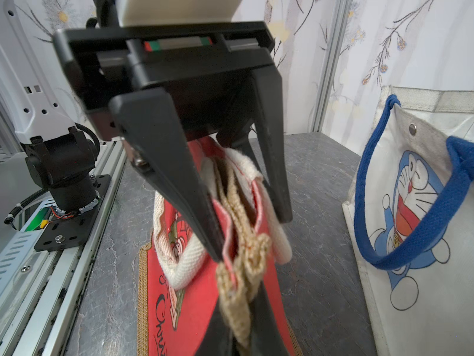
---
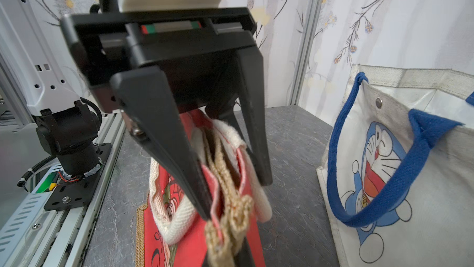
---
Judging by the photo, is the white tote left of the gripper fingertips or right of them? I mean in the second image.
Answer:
Right
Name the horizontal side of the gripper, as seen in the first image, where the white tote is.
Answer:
Right
